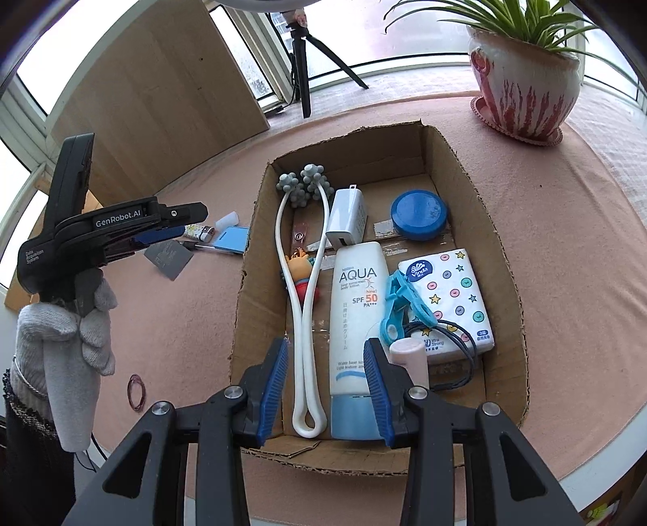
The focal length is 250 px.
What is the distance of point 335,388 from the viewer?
0.144 metres

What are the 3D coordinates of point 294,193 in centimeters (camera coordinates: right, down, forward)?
(-3.1, -8.9, 24.2)

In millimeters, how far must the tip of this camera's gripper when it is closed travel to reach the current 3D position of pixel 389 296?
56

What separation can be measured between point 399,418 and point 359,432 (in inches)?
3.15

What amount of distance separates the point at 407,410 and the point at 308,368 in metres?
0.108

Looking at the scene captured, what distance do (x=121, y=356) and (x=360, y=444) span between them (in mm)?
384

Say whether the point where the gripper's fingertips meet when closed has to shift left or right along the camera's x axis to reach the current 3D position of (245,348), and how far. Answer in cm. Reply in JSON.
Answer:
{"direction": "left", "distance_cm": 5.6}

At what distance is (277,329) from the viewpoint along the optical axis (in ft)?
0.661

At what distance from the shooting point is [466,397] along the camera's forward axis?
139mm

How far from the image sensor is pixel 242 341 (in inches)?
6.26

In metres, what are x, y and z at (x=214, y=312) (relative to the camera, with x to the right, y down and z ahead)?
(-0.123, 0.034, 0.255)

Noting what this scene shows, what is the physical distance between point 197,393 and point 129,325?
217mm

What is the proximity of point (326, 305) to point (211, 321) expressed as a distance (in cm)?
13.6

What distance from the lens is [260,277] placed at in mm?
193

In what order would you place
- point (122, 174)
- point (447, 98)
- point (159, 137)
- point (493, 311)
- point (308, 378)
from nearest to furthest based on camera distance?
point (493, 311)
point (308, 378)
point (447, 98)
point (159, 137)
point (122, 174)

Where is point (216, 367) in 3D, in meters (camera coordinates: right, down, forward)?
(-0.109, 0.087, 0.223)

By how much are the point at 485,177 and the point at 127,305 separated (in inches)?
22.12

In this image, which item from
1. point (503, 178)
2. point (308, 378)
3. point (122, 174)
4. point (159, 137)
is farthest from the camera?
point (122, 174)

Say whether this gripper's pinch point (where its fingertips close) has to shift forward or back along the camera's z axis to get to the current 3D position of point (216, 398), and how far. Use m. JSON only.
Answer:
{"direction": "back", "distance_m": 0.057}

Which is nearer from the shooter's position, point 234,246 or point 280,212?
point 280,212

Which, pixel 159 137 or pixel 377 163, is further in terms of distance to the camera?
pixel 159 137

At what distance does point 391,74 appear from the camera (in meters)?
0.395

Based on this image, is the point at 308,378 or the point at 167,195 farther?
the point at 167,195

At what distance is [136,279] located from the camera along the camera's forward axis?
35.6 cm

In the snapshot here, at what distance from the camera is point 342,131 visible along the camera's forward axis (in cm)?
32.5

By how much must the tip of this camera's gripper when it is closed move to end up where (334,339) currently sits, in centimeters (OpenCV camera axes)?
(0.5, 0.2, 3.3)

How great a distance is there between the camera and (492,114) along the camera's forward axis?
231mm
